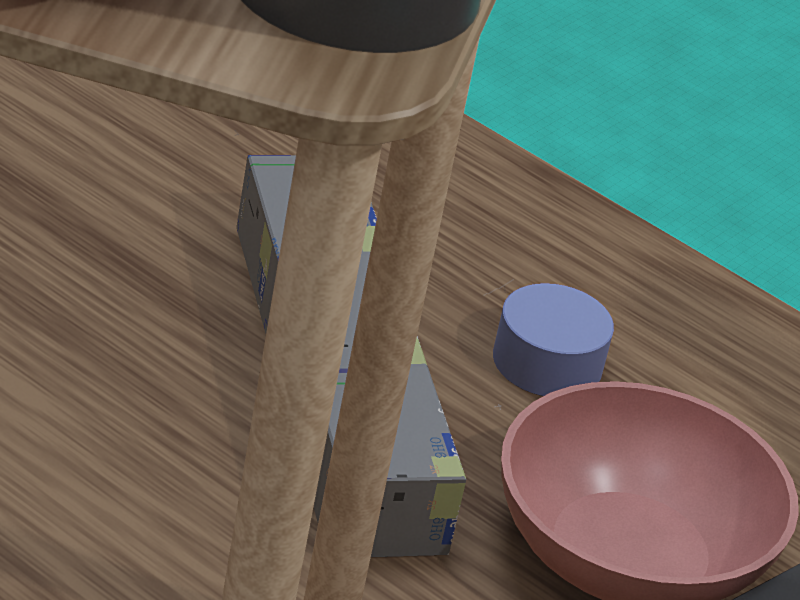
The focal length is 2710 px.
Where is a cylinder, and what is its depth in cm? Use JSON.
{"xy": [552, 338], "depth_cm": 102.9}
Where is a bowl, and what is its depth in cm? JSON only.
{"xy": [646, 492], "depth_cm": 99.3}
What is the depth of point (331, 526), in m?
0.861
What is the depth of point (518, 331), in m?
1.029
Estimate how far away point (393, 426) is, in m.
0.838
